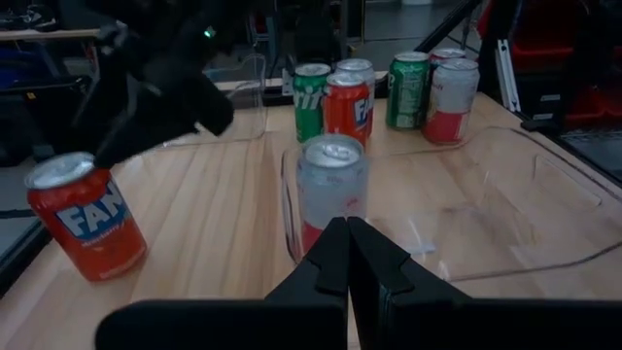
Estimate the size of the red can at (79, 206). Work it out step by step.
Physical size ≈ 13.0 cm
Endpoints: (54, 158), (115, 276)
Apparent size = √((115 − 54)² + (276 − 158)²) = 133 px
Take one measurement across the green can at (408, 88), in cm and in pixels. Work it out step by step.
Physical size ≈ 12.4 cm
Endpoints: (406, 127), (410, 51)
Apparent size = √((410 − 406)² + (127 − 51)²) = 76 px
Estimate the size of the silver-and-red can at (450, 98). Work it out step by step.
Physical size ≈ 13.0 cm
Endpoints: (441, 143), (460, 58)
Apparent size = √((460 − 441)² + (143 − 58)²) = 87 px
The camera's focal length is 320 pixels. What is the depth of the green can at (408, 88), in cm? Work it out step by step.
Distance from the camera = focal length × physical size / apparent size = 320 × 12.4 / 76 = 52.2 cm
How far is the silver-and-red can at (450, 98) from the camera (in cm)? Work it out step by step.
Distance from the camera = focal length × physical size / apparent size = 320 × 13.0 / 87 = 47.8 cm
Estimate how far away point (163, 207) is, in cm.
41.9
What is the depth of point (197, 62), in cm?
26.3
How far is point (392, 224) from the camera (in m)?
0.376
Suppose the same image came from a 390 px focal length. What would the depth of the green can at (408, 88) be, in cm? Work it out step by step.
Distance from the camera = focal length × physical size / apparent size = 390 × 12.4 / 76 = 63.6 cm
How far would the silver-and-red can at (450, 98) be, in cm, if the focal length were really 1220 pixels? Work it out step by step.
Distance from the camera = focal length × physical size / apparent size = 1220 × 13.0 / 87 = 182.3 cm
